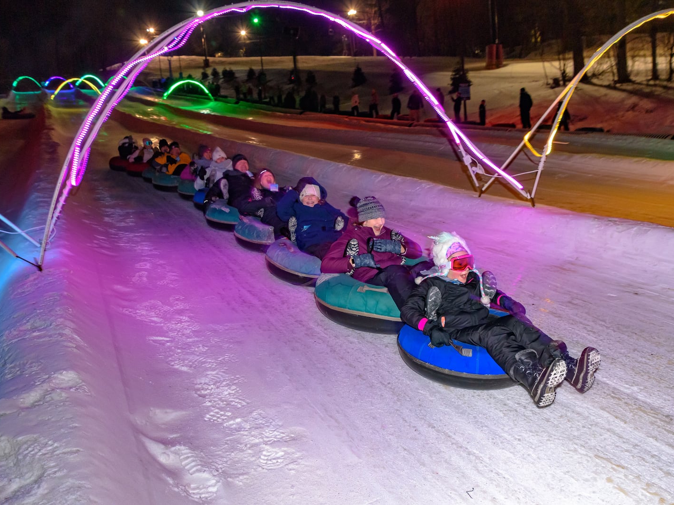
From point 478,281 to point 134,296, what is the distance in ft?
13.3

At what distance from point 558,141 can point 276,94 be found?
95.4 ft

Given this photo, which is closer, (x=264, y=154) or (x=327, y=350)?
(x=327, y=350)

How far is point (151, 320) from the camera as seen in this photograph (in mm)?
5689

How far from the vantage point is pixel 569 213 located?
7.37m

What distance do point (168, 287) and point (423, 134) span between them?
13797 millimetres

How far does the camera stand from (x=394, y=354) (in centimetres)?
470

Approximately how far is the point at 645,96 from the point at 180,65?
53.5m

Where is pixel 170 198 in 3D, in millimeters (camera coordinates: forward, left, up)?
(11765, 3582, 1164)

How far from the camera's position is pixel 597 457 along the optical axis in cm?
335

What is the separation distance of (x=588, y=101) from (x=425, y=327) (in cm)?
2066

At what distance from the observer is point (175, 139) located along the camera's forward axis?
24.4 meters

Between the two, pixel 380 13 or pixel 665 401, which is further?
pixel 380 13

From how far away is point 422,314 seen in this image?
412 cm

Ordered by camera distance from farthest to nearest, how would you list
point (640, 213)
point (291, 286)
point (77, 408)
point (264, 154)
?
point (264, 154) > point (640, 213) > point (291, 286) > point (77, 408)

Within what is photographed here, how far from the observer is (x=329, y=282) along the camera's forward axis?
525 centimetres

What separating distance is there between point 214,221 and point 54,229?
2326mm

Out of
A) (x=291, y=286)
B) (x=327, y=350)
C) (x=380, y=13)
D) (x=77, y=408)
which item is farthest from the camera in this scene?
(x=380, y=13)

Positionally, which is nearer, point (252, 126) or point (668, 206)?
point (668, 206)

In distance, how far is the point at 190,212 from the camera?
34.2 ft

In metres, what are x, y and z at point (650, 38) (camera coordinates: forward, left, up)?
(23.59, -13.26, 9.07)

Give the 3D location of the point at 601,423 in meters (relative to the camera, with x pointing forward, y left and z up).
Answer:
(3.65, -1.73, -1.12)

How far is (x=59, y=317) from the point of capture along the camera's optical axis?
16.0ft
